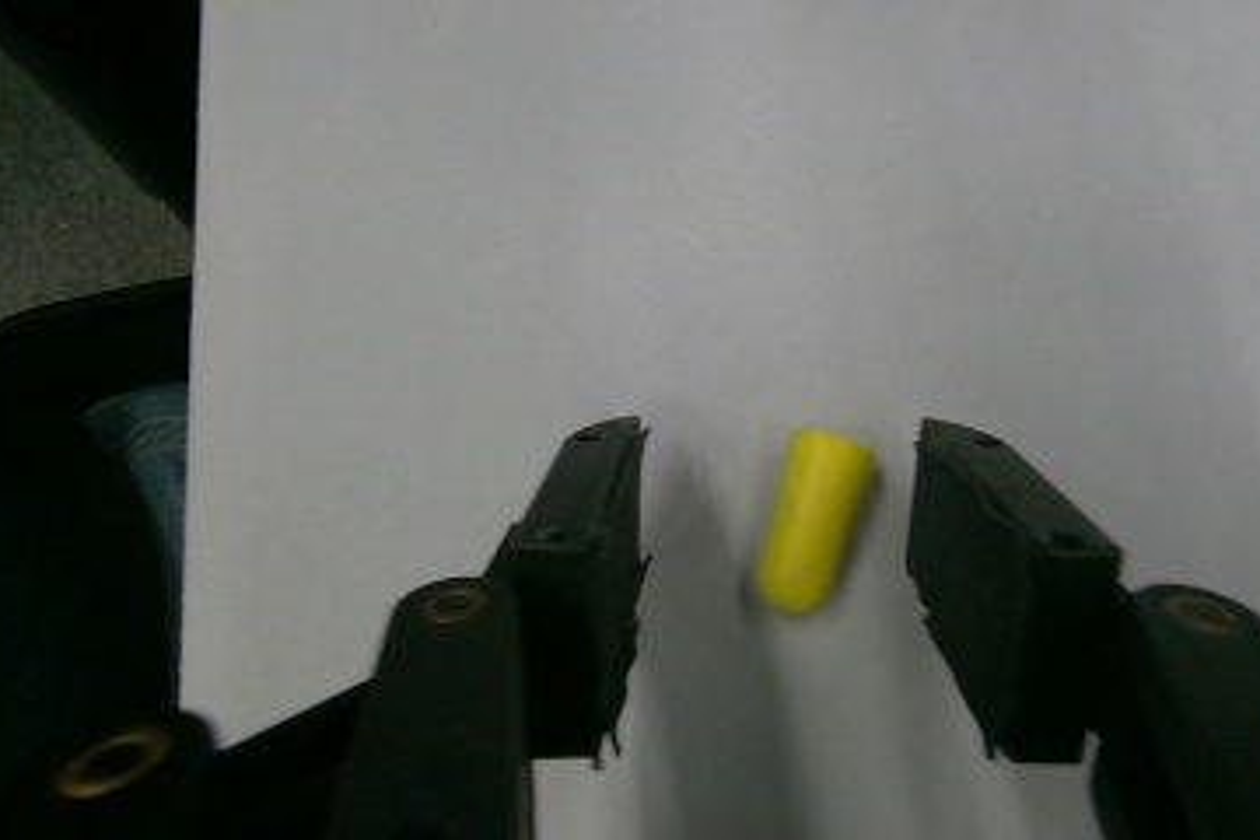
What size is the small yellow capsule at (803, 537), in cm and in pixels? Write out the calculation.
True span ~ 2.5 cm
Opposite edges: (781, 606), (838, 434)
Span in pixels = sqrt((838 - 781)**2 + (606 - 434)**2) = 181 px
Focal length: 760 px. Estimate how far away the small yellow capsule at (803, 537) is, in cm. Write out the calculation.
Distance from the camera = focal length * true span / span in pixels = 760 * 2.5 / 181 = 10.5 cm
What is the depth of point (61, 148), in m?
0.935
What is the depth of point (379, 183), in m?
0.131
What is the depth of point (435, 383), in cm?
12.2
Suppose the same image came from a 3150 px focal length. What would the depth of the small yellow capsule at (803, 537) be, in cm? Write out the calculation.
Distance from the camera = focal length * true span / span in pixels = 3150 * 2.5 / 181 = 43.5 cm
